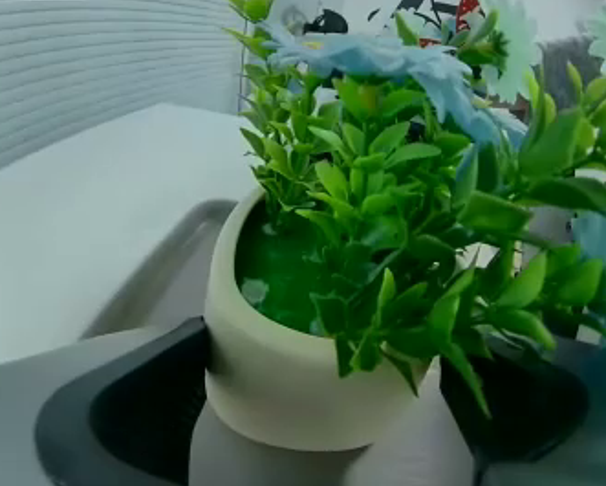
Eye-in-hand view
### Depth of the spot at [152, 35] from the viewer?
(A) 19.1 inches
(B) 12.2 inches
A

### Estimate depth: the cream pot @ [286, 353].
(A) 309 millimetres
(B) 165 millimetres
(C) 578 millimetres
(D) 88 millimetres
D

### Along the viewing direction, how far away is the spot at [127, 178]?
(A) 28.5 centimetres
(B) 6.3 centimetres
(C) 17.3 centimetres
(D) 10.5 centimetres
A

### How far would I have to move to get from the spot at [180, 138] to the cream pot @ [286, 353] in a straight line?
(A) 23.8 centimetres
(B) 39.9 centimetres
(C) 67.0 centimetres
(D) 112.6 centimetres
B

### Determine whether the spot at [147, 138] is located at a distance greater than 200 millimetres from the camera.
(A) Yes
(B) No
A

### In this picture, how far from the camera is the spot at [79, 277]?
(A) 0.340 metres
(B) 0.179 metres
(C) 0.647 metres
B

